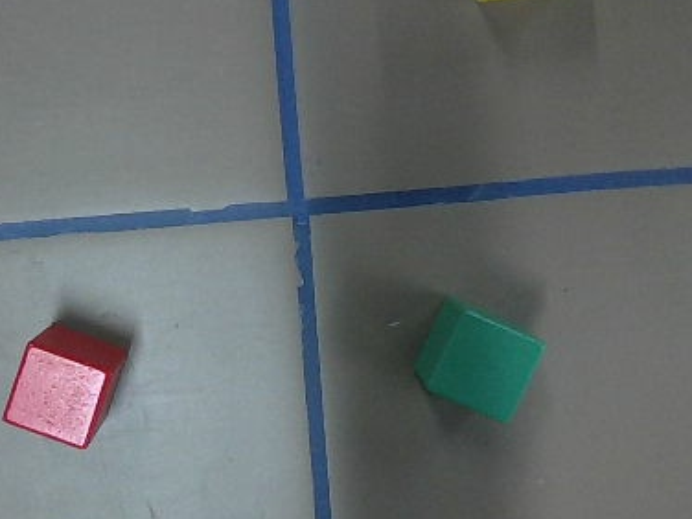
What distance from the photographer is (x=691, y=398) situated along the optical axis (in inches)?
21.03

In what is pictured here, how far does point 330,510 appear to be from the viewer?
0.524 meters

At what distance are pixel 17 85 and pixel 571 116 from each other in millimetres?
318

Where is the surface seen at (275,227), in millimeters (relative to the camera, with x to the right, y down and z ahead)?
(-42, -19, 499)

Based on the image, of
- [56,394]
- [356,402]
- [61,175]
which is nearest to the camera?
[56,394]

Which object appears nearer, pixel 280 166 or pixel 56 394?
pixel 56 394

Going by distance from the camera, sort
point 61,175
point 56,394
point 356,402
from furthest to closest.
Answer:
point 356,402, point 61,175, point 56,394

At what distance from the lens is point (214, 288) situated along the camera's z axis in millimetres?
500

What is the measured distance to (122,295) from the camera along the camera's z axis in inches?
19.54

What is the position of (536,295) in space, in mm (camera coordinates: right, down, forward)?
(111, 21, 518)

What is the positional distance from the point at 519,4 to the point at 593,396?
0.234m

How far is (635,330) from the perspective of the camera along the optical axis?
1.725 feet

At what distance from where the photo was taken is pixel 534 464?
0.531 meters

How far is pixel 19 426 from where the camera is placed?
1.484 feet

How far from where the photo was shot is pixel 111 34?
47.7 cm

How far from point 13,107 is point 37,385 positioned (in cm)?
16.0

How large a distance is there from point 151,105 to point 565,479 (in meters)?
0.334

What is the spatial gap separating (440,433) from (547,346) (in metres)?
0.082

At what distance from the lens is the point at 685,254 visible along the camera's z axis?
1.715 ft

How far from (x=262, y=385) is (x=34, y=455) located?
0.481 ft

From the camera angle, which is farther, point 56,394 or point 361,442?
point 361,442

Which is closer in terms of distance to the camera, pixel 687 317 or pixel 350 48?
pixel 350 48

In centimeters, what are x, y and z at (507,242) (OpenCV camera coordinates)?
(9.3, -1.0, 51.2)
